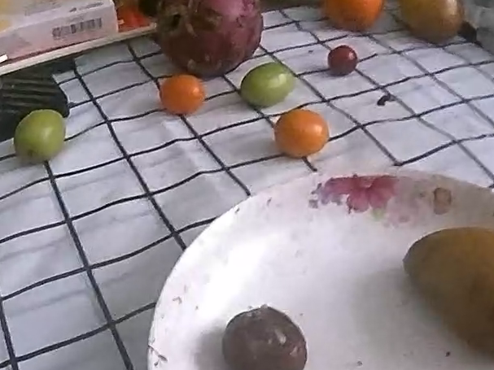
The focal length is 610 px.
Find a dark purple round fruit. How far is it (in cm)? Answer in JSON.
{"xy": [264, 349], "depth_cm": 22.4}
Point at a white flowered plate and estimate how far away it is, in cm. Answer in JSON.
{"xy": [352, 211], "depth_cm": 28.2}
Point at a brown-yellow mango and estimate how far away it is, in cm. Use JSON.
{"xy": [487, 292], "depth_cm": 21.9}
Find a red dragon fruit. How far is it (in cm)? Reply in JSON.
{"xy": [210, 23], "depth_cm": 37.2}
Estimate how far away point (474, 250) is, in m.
0.230
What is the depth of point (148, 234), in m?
0.308
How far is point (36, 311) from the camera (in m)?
0.279
